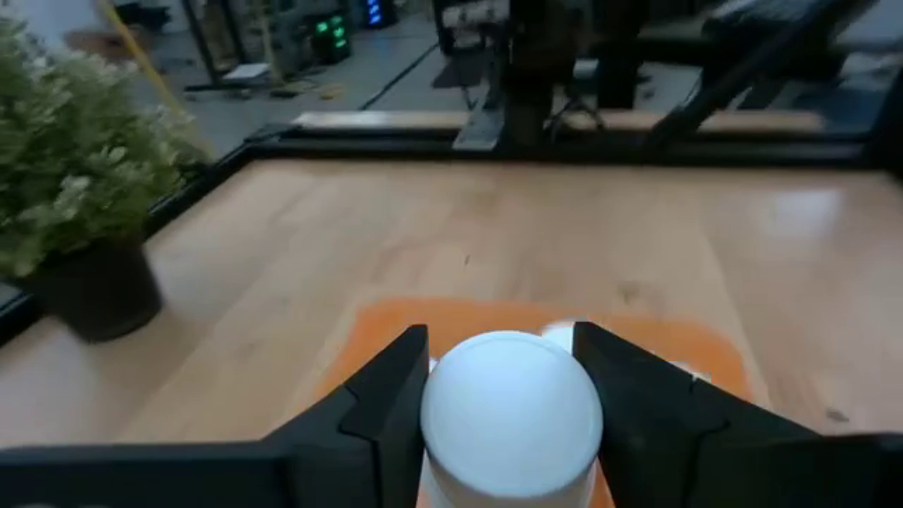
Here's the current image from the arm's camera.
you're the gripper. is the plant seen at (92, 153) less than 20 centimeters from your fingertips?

nope

